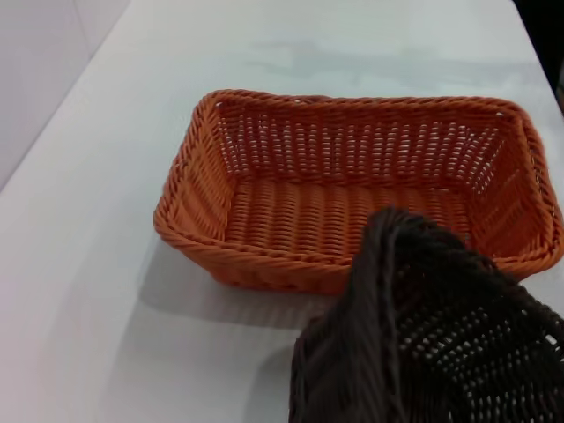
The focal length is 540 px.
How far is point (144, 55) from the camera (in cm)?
76.2
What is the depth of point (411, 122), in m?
0.518
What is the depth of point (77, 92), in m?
0.701
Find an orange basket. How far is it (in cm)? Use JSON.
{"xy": [277, 180], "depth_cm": 56.4}
